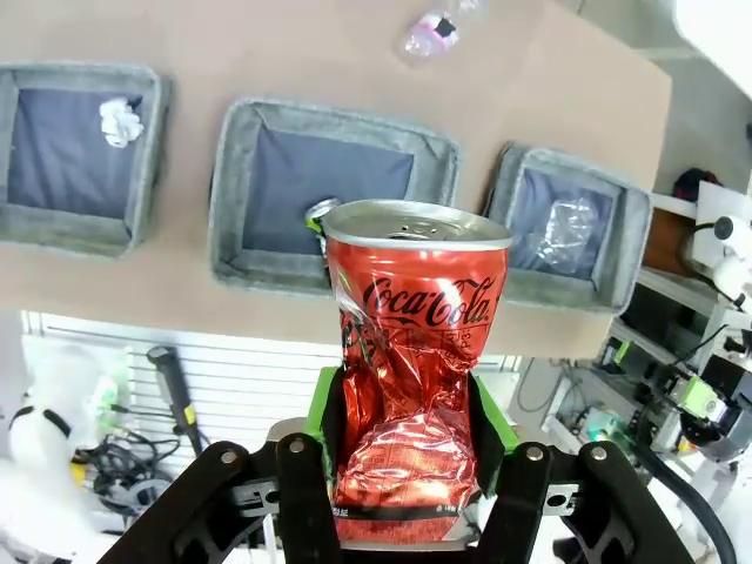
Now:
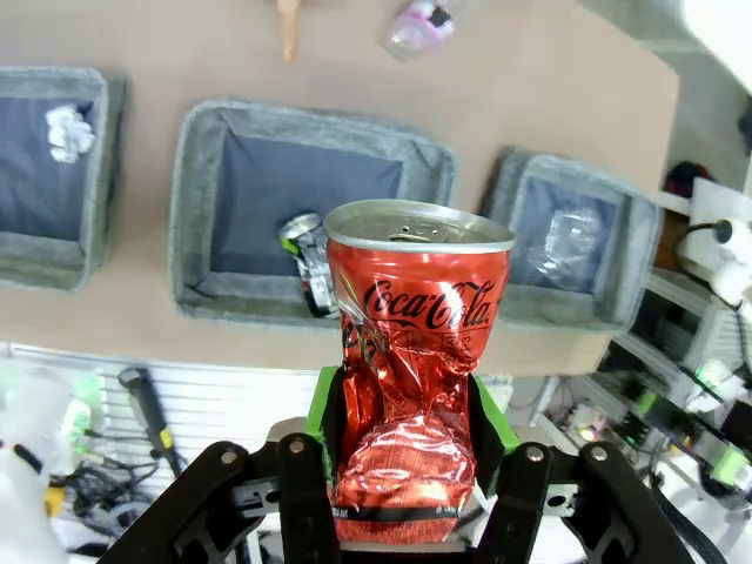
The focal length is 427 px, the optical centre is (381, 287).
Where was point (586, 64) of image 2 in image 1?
[580, 68]
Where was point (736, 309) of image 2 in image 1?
[738, 304]
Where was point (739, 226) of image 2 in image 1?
[740, 223]
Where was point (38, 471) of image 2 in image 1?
[66, 437]
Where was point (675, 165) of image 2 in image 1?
[682, 171]
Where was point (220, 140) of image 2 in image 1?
[255, 133]
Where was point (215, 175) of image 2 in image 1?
[249, 164]
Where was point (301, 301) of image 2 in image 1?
[322, 277]
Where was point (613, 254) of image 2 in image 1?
[610, 243]
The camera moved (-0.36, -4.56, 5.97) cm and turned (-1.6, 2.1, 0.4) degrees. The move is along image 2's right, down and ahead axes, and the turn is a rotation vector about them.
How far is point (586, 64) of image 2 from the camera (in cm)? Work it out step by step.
Match in image 1: (580, 68)
Lens distortion: too large to triangulate
Estimated depth ≈ 51.7 cm
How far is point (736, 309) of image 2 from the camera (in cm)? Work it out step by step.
Match in image 1: (738, 304)
Lens distortion: too large to triangulate
Estimated depth ≈ 87.7 cm
